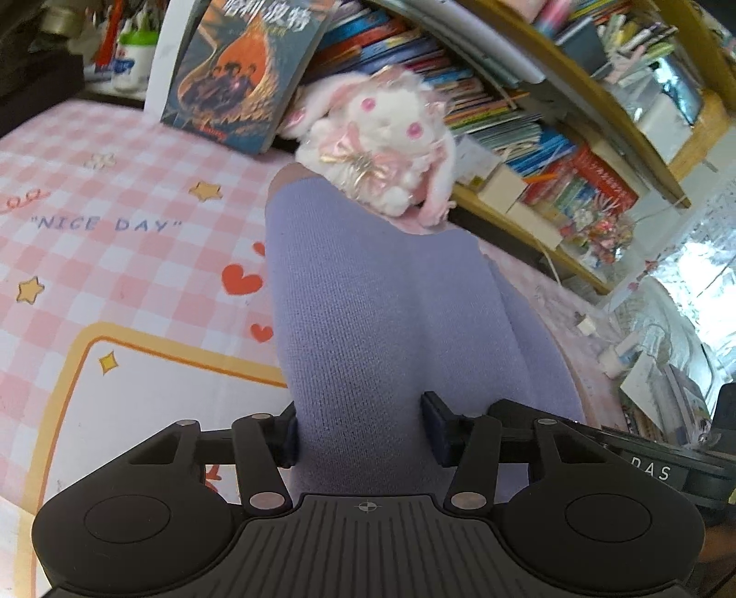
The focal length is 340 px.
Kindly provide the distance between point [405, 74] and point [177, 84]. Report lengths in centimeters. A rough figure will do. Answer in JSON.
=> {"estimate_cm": 29}
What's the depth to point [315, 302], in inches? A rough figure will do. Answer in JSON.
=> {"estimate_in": 5}
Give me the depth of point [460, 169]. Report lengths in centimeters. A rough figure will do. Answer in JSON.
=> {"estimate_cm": 51}
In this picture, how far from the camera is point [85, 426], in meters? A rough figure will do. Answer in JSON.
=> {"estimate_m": 0.14}
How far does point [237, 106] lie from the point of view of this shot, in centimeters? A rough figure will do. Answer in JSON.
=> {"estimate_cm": 33}
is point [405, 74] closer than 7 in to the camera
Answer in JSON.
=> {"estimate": false}
